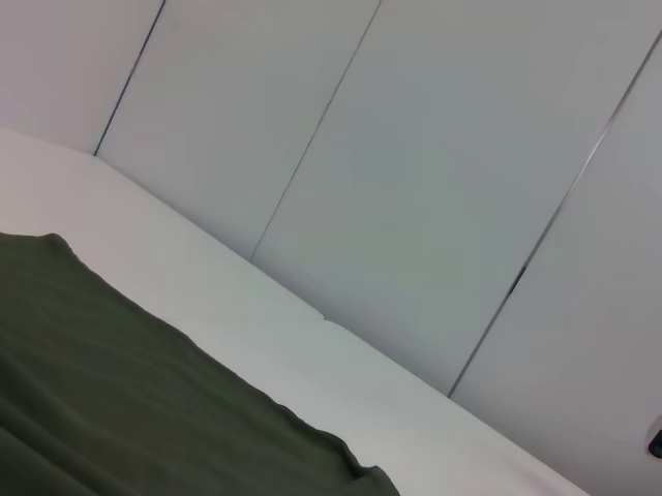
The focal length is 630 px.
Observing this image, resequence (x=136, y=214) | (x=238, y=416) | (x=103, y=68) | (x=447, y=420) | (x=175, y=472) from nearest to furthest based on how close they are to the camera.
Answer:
(x=175, y=472)
(x=238, y=416)
(x=447, y=420)
(x=136, y=214)
(x=103, y=68)

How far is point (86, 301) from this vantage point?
546 millimetres

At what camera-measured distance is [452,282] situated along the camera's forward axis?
884 millimetres

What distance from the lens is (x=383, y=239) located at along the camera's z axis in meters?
0.935

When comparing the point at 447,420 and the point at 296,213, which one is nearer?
the point at 447,420

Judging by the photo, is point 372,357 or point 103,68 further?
point 103,68

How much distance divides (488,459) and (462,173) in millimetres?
394

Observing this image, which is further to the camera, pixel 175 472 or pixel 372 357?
pixel 372 357

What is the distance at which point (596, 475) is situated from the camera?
31.16 inches

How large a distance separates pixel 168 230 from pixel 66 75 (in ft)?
1.132

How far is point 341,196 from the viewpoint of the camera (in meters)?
0.970

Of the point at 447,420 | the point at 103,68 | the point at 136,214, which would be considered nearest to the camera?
the point at 447,420

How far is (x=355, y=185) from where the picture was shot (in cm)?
96.1

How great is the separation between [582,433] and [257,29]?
2.576ft

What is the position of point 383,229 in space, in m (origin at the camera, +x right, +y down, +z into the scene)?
(0.088, -0.034, 0.936)

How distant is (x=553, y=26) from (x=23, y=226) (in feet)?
2.320

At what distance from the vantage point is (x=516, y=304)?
0.845 m

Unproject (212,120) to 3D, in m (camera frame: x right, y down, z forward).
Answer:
(-0.191, -0.226, 1.080)

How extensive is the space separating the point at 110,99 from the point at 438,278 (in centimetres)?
67.4

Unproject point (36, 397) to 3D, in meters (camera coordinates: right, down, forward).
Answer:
(-0.165, 0.084, 0.366)

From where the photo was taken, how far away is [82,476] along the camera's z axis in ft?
1.049

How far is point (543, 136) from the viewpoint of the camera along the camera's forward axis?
0.849 meters

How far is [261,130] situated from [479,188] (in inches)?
14.74
